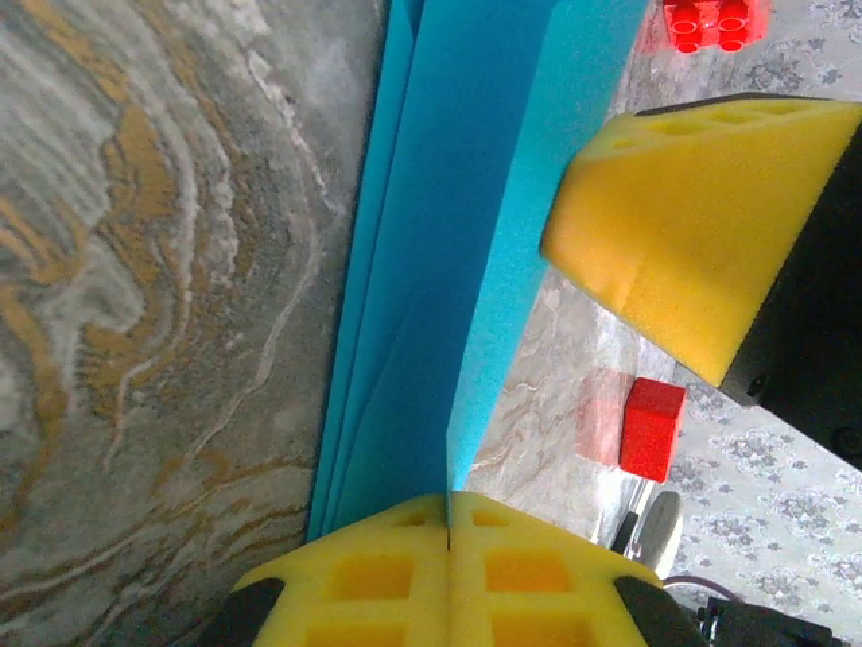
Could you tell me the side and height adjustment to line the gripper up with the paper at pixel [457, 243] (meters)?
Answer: Roughly 0.001 meters to the right and 0.052 meters up.
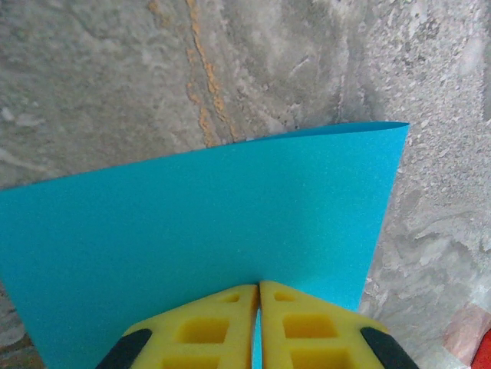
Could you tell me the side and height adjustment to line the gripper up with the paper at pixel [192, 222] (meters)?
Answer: Roughly 0.014 meters to the left and 0.034 meters up.
